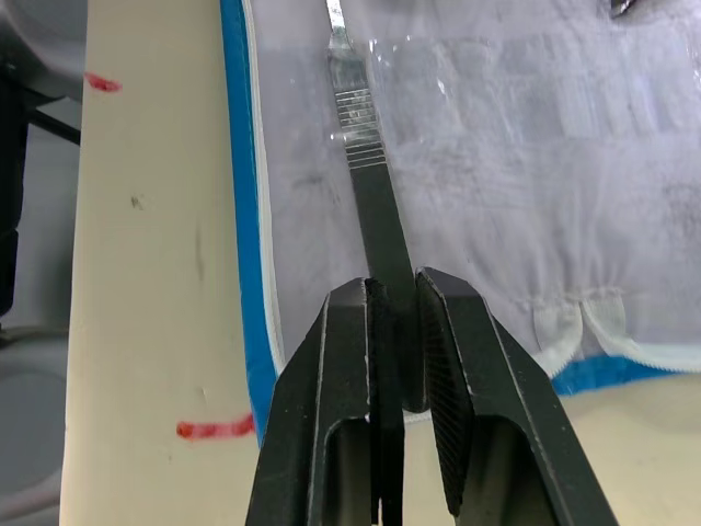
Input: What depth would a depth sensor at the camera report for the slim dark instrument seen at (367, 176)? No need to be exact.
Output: Its depth is about 5 in.
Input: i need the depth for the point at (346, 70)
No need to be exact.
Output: About 5 in.
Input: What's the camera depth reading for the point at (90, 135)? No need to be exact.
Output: Depth: 5 in.
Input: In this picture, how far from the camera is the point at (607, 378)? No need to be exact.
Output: Its depth is about 5 in.
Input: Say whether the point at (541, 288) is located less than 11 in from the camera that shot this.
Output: yes
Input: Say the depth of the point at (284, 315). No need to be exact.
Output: Its depth is about 4 in.
